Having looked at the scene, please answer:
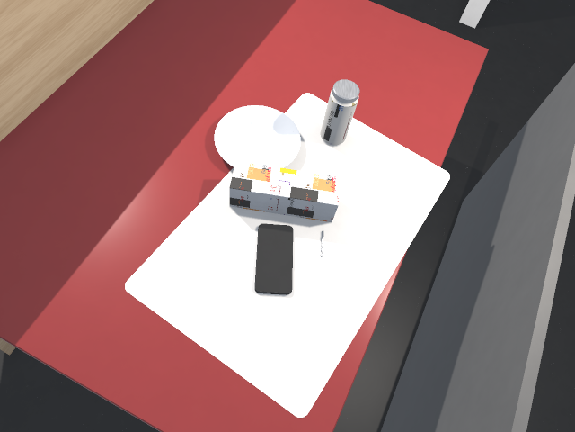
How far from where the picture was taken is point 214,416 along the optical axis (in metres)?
0.79

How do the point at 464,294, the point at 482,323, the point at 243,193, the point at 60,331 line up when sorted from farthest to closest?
1. the point at 464,294
2. the point at 482,323
3. the point at 243,193
4. the point at 60,331

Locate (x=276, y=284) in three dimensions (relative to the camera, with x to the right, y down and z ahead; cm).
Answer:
(-2.1, 13.0, 90.1)

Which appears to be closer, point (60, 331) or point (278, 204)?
point (60, 331)

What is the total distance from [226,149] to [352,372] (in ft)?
1.73

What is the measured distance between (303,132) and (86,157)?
1.563 feet

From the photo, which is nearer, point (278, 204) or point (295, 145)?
point (278, 204)

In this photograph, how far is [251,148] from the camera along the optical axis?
106.1 cm

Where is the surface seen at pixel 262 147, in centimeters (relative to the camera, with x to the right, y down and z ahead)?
(-5.5, -15.4, 106.5)

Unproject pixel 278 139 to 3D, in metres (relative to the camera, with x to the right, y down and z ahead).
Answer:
(-0.021, -0.172, 1.080)

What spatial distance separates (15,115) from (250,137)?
0.50m

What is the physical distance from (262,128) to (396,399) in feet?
2.92

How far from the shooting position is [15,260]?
2.887 ft

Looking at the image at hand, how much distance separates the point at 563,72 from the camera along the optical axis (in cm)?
230.4

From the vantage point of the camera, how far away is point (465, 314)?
1.15m

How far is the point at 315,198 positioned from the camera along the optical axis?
3.064ft

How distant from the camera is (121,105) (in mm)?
1087

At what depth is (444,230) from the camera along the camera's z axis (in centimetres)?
178.1

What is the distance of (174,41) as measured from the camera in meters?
1.21

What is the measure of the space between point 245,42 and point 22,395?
3.813ft

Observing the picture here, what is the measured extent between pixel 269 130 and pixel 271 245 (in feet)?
0.97

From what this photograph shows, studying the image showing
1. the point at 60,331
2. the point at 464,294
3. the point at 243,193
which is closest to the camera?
the point at 60,331

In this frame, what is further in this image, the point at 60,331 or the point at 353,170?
the point at 353,170
